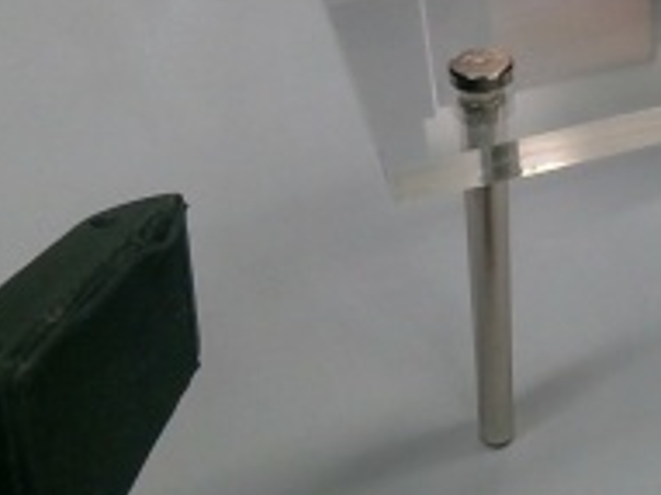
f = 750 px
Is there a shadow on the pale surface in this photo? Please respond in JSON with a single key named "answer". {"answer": "yes"}
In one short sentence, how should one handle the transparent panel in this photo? It should be held gently by its edges so that its clear faces are not scratched or smudged.
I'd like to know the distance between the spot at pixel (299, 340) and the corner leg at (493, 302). 4.8 centimeters
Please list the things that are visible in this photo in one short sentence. The photo shows a dark, blunt-ended object at the left, a metal post with a wider cap, and part of a clear panel, all against a plain grey surface.
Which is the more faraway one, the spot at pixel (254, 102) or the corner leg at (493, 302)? The spot at pixel (254, 102)
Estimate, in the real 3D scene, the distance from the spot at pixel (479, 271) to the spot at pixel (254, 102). 9.7 centimeters
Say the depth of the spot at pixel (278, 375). 14.7 centimeters
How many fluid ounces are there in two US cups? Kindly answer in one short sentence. There are 16 US fluid ounces in two US cups.
